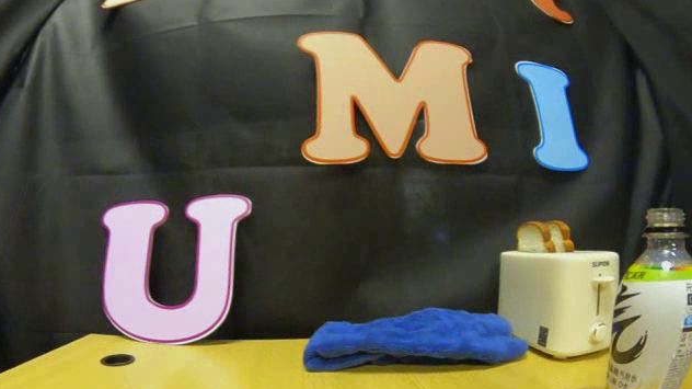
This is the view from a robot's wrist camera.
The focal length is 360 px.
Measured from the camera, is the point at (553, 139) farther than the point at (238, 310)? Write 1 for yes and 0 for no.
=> 1
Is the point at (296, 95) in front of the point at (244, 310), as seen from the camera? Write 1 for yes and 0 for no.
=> 0
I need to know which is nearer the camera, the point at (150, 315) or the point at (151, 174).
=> point at (150, 315)
